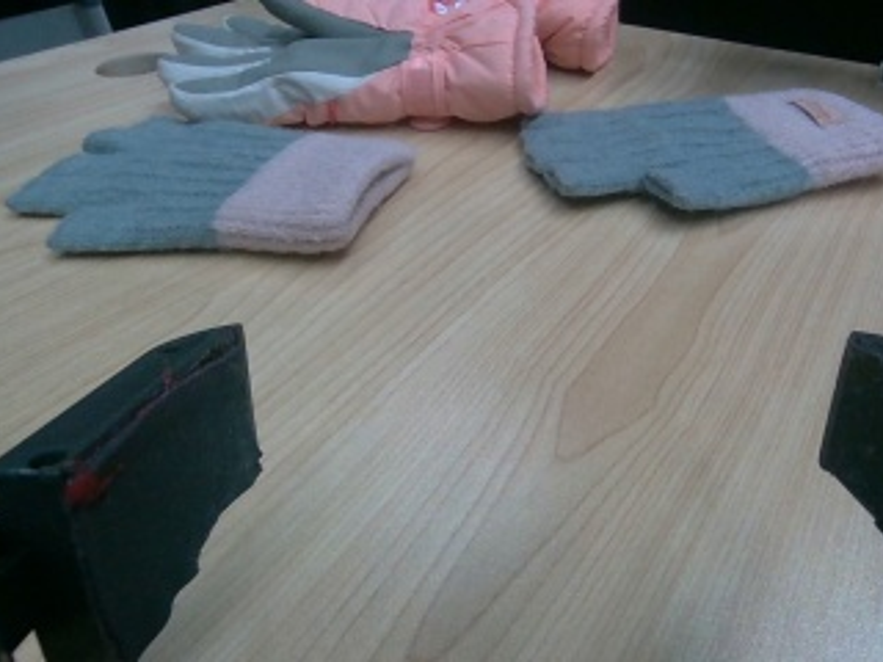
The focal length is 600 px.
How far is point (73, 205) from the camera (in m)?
0.242
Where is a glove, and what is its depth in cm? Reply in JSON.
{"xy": [172, 186], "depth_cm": 24.3}
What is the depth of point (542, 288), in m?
0.207
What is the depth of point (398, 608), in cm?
12.5
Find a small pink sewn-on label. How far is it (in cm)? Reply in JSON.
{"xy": [826, 117], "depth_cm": 27.4}
